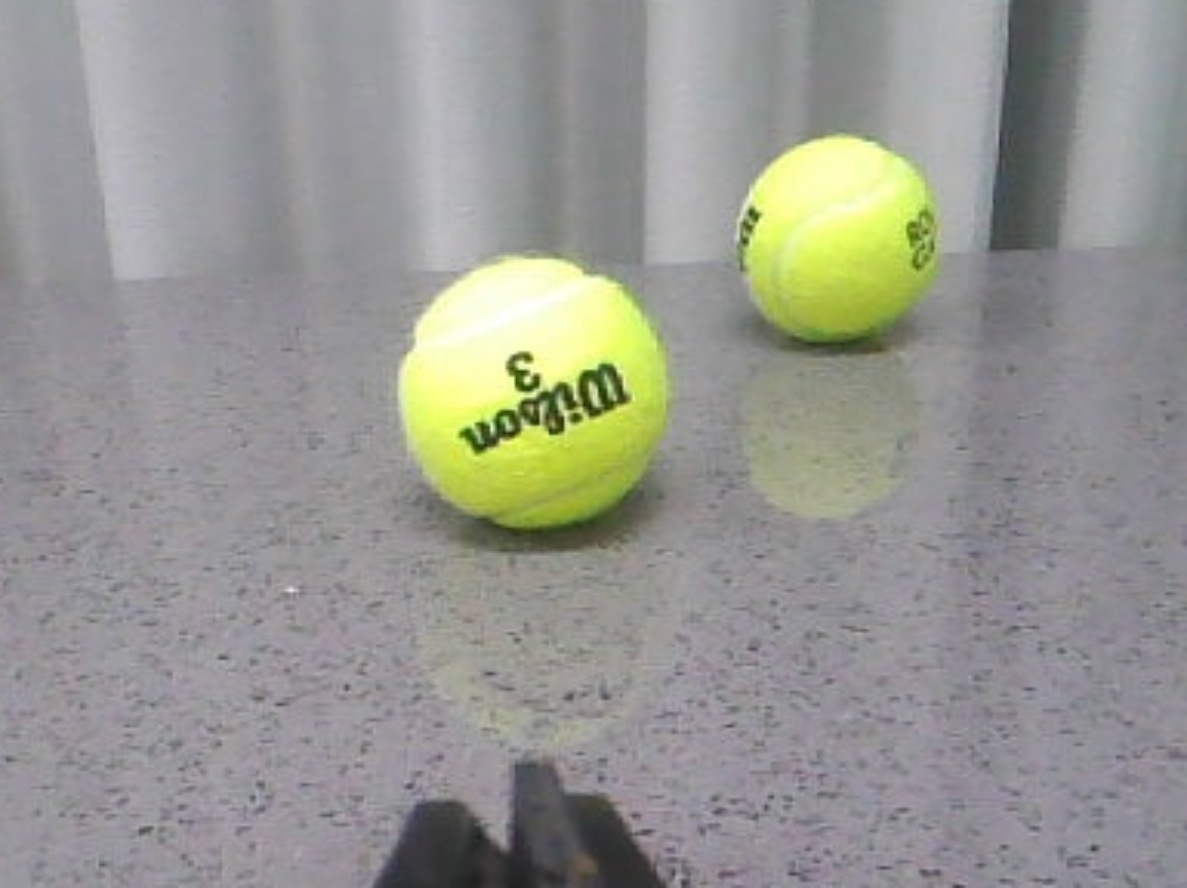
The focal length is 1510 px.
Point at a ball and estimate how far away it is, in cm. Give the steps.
Position in the image: (538, 377)
Endpoints: (533, 257), (533, 528)
Apparent span = 528 - 257 = 271 px
Actual span ≈ 6.7 cm
Depth = focal length · actual span / apparent span = 1510 · 6.7 / 271 = 37.3 cm
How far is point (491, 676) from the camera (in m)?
0.32
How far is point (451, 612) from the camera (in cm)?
34.7
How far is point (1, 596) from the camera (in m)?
0.37
